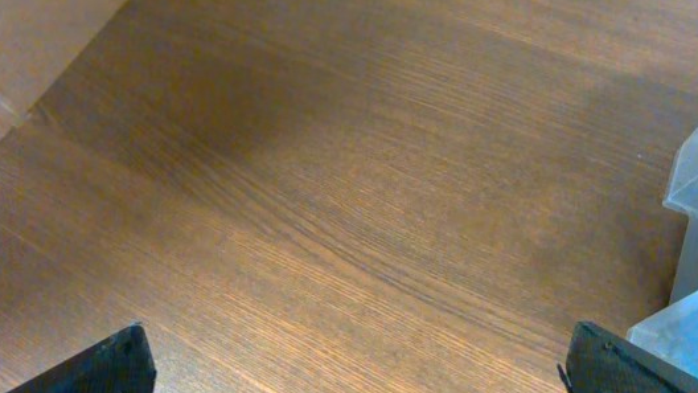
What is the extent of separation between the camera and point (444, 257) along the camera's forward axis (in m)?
0.335

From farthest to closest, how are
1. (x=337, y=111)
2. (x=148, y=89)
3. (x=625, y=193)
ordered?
1. (x=148, y=89)
2. (x=337, y=111)
3. (x=625, y=193)

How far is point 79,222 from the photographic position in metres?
0.390

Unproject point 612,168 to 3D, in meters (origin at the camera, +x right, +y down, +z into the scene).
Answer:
(0.219, -0.023, 0.347)

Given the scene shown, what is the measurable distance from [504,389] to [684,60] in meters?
0.340

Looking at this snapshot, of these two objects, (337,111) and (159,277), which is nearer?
(159,277)

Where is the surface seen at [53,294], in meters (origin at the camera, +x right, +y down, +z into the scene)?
(-0.247, 0.082, 0.364)

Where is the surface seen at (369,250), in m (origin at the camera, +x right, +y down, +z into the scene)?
(0.017, 0.044, 0.346)

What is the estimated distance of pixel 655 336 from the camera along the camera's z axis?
258 millimetres

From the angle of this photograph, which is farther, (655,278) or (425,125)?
(425,125)

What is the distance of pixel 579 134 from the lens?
14.33 inches

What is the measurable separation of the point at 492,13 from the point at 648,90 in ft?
0.537

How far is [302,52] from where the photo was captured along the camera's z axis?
44.1 centimetres

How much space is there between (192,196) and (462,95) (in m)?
0.262

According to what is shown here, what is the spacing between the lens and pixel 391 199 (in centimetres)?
36.1

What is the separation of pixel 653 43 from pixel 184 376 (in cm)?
50.2

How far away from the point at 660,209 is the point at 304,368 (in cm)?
30.2

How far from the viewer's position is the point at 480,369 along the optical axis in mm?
299

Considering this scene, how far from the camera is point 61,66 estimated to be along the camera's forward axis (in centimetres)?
46.5

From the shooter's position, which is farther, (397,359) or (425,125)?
(425,125)

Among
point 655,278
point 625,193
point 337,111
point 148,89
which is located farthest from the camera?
point 148,89

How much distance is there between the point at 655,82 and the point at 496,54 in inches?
5.61

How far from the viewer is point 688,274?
0.956ft
